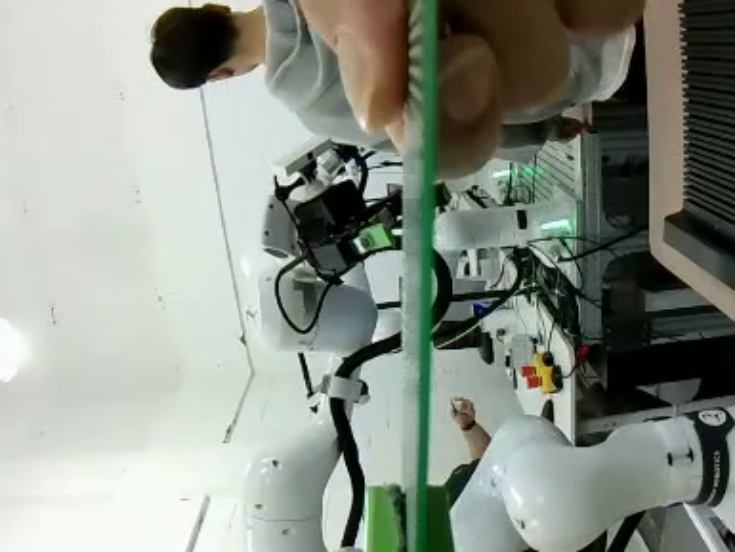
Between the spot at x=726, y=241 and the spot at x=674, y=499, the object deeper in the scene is the spot at x=674, y=499.
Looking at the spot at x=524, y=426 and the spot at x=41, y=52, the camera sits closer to the spot at x=524, y=426.
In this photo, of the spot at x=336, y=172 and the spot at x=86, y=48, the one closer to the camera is the spot at x=336, y=172.
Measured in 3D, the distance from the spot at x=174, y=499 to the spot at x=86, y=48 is 308.4 centimetres.
